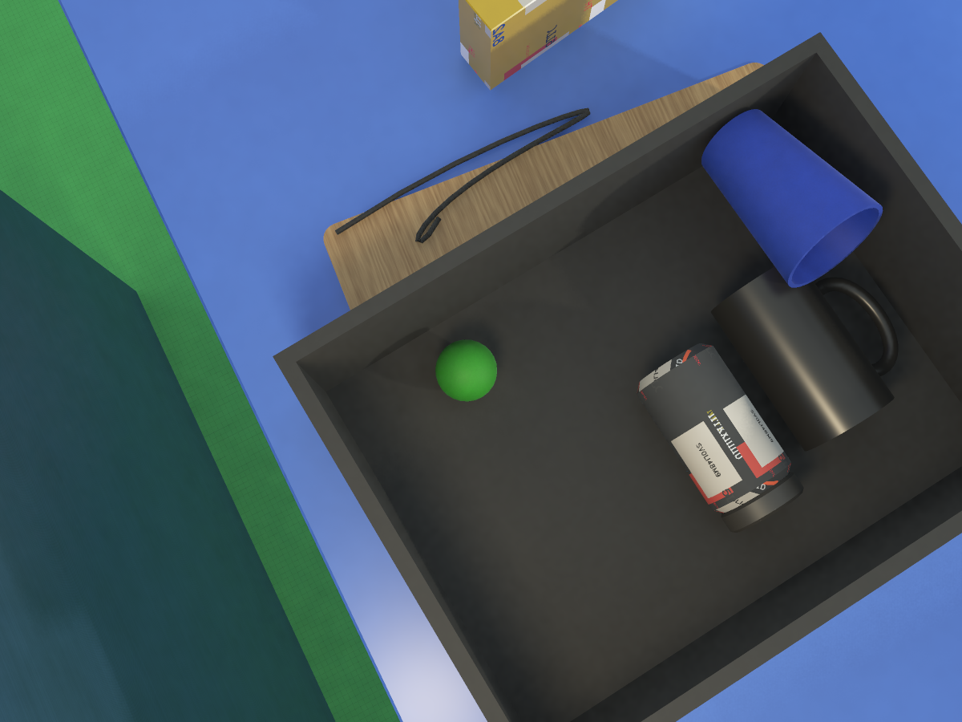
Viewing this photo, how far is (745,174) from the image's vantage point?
641 millimetres

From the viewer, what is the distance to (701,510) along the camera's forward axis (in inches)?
27.68

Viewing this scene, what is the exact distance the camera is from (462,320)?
0.729 m

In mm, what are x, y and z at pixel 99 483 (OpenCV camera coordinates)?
(-376, 120, 996)

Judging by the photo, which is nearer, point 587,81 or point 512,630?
point 512,630

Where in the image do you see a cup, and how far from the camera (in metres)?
(788, 196), 0.622 metres

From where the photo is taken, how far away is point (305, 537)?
154.1 cm

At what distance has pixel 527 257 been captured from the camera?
697 mm

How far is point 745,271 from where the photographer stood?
735mm

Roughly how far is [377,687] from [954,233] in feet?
3.729

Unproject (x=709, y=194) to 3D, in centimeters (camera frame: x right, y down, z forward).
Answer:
(16.9, -12.3, 74.6)

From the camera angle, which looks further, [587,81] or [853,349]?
[587,81]

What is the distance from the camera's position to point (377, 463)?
27.94 inches

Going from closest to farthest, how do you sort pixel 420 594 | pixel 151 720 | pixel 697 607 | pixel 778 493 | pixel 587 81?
pixel 420 594 → pixel 778 493 → pixel 697 607 → pixel 587 81 → pixel 151 720

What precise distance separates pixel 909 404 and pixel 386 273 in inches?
15.18

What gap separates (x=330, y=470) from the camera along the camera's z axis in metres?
0.714

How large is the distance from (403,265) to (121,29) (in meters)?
0.290

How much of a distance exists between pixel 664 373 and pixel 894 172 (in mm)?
190
